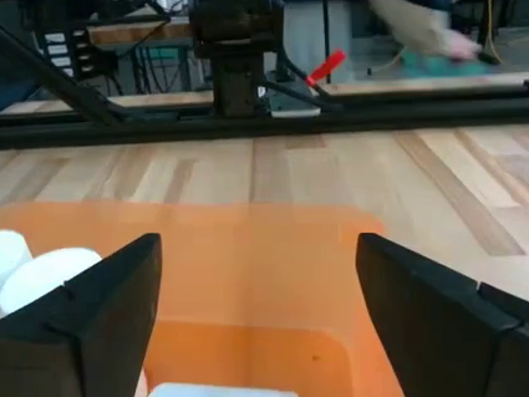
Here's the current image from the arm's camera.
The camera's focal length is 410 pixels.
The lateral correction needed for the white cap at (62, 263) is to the left.
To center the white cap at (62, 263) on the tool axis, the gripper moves 7.1 cm to the left and 2.2 cm down.
